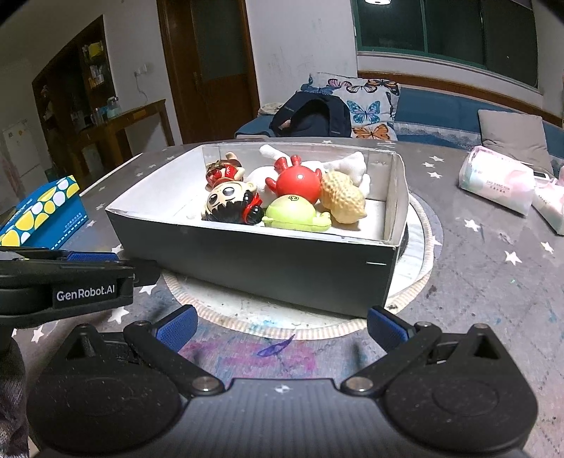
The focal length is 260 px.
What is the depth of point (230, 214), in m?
0.253
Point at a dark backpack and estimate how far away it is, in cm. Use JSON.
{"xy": [314, 115], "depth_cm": 120.3}
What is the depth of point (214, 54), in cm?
187.7
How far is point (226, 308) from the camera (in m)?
0.210
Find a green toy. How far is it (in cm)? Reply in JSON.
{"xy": [290, 212], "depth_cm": 22.5}
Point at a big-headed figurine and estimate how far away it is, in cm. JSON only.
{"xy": [235, 202], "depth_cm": 25.1}
